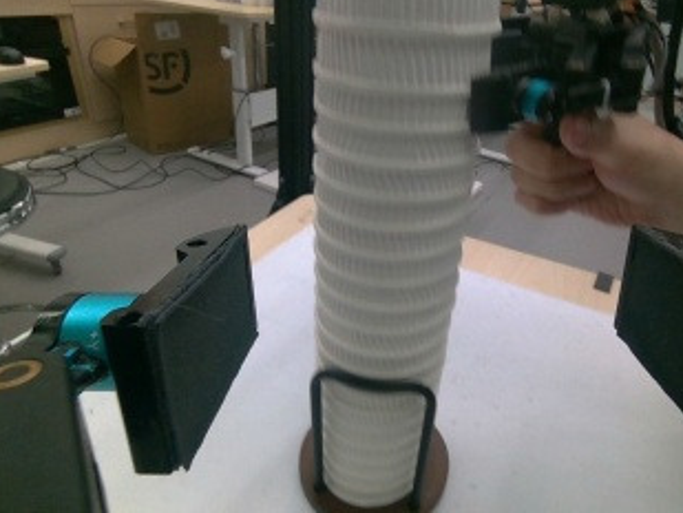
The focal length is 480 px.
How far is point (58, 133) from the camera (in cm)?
236.9
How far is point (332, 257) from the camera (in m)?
0.235
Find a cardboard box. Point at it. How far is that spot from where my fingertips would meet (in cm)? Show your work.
Where the fingertips would meet: pixel (434, 279), depth: about 11.4 cm
Cardboard box: pixel (166, 69), depth: about 233.3 cm
Forward = object depth - fingertip depth = 233.3 - 11.4 = 221.9 cm
Right of the fingertips: about -111.8 cm
Down from the fingertips: about -87.7 cm
Total distance = sqrt(forward^2 + right^2 + down^2) = sqrt(221.9^2 + (-111.8)^2 + (-87.7)^2) = 263.5 cm
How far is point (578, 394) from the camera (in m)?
0.435
